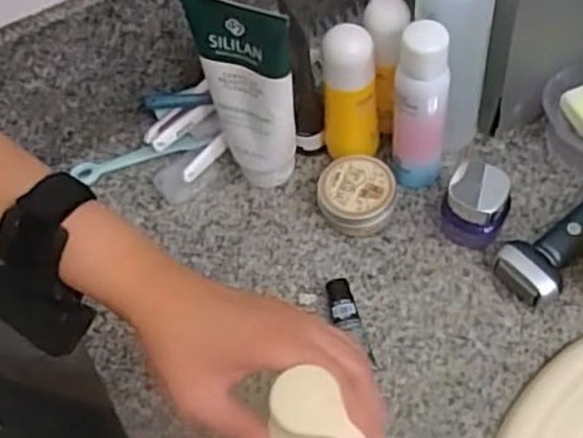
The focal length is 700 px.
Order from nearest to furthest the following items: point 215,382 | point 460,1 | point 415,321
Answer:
point 215,382 < point 460,1 < point 415,321

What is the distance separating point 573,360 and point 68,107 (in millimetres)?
488

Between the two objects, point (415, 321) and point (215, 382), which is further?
point (415, 321)

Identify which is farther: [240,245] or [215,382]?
[240,245]

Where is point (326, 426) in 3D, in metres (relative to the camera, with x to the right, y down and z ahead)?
(0.018, 0.100, 0.341)

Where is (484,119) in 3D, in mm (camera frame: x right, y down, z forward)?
(182, -93, 648)

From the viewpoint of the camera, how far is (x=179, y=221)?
648 millimetres

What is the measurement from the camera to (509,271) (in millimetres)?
564

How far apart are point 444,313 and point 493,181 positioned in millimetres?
116

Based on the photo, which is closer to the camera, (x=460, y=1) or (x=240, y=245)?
(x=460, y=1)

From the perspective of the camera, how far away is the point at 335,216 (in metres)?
0.598

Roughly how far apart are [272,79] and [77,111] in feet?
0.711

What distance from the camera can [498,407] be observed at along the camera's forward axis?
0.530 meters

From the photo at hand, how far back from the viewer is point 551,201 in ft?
2.031

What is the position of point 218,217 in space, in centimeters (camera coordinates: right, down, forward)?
(-6.5, -0.1, 64.7)

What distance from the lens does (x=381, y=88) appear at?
0.619m

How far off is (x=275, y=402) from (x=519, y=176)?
38.4cm

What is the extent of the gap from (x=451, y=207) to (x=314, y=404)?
0.275 meters

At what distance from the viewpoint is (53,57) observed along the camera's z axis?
0.611 m

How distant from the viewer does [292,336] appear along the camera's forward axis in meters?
0.366

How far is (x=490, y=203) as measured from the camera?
1.824ft

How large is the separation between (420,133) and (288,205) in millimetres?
140

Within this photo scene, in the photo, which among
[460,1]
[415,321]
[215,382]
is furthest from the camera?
[415,321]
